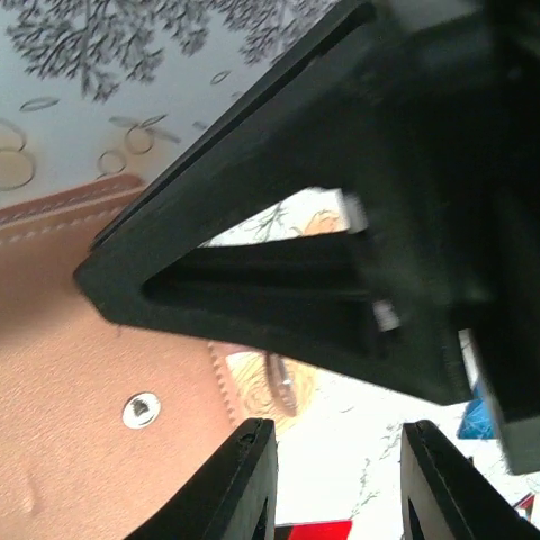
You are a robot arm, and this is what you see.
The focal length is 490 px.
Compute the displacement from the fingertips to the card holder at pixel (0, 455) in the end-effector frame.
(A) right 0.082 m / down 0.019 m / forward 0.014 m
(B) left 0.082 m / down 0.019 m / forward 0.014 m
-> B
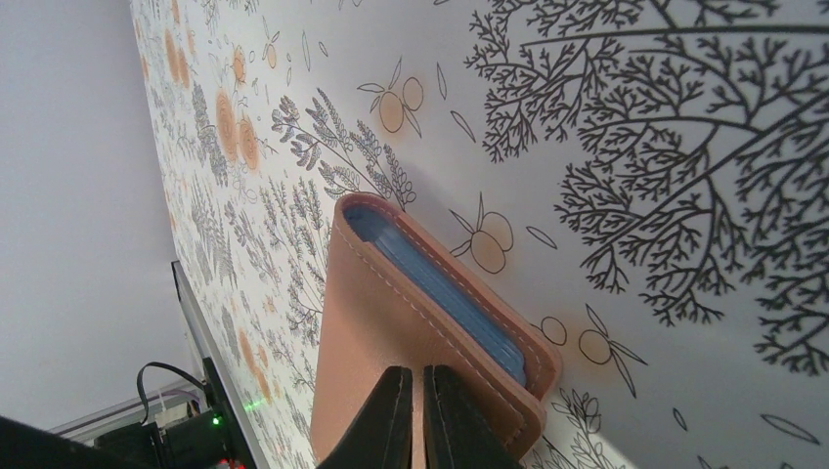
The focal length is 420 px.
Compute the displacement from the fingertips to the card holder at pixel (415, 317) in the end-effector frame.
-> Left 0.002 m / up 0.014 m / forward 0.008 m.
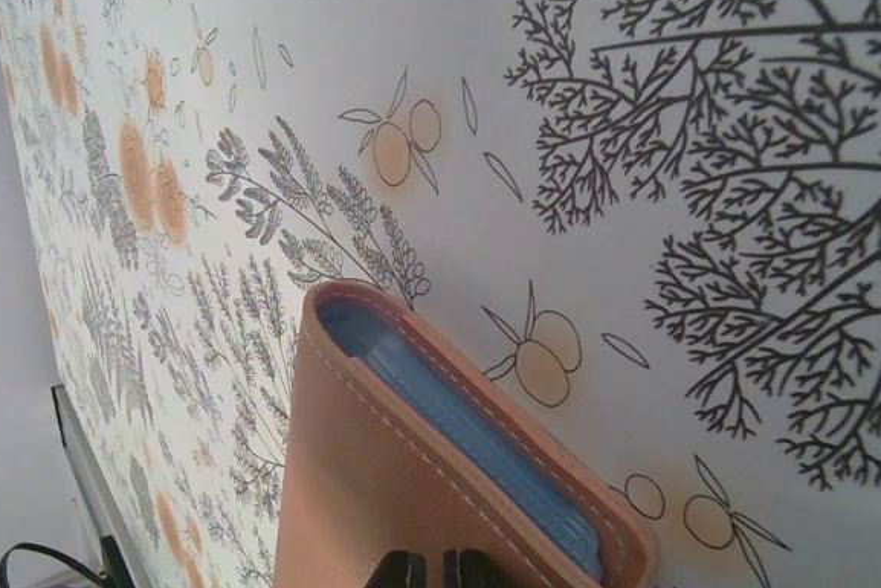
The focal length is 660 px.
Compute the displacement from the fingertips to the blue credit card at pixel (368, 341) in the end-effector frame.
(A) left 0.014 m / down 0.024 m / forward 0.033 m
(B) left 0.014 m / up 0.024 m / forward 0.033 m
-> B
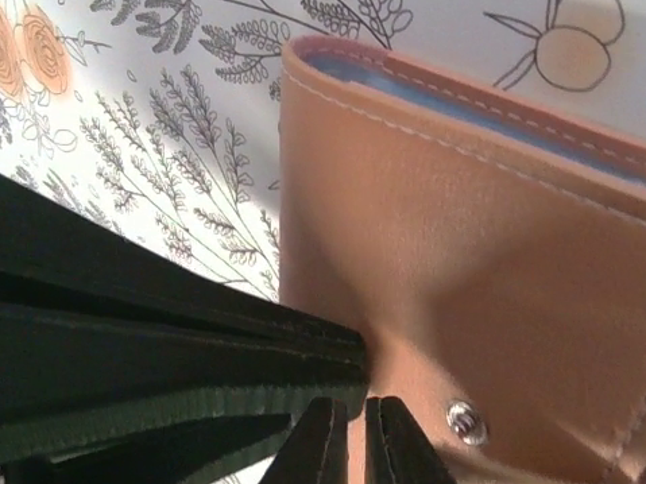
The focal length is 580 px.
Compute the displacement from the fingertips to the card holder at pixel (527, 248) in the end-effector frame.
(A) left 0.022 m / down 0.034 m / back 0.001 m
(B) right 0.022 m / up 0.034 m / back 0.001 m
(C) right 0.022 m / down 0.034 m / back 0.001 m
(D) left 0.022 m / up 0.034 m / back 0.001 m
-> B
